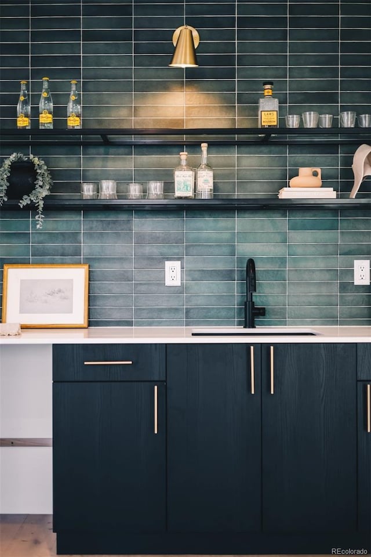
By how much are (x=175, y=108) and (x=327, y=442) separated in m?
1.78

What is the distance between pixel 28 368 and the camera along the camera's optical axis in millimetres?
2498

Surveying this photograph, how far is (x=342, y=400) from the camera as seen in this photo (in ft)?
7.27

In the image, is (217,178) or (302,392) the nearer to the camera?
(302,392)

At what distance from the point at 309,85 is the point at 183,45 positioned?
80cm

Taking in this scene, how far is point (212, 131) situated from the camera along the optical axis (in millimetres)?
2531

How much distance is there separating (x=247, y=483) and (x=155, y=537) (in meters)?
0.46

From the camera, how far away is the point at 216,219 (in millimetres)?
2766

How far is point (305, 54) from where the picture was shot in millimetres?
2775

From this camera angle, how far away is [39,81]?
2.78 metres

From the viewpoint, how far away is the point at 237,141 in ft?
8.95

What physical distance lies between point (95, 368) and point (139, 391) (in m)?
0.21

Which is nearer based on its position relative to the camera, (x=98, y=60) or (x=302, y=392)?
(x=302, y=392)

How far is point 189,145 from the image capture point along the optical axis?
2766 millimetres

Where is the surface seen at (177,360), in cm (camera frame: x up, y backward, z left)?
(-34, -222, 3)

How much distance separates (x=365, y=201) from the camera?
8.27ft

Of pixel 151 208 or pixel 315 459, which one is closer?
pixel 315 459

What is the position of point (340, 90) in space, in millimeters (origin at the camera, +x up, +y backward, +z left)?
(977, -2781, -808)

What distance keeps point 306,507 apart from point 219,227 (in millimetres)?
1371

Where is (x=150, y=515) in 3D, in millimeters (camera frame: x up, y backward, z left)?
(-982, -2213, 145)

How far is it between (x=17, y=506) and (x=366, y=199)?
7.19 feet
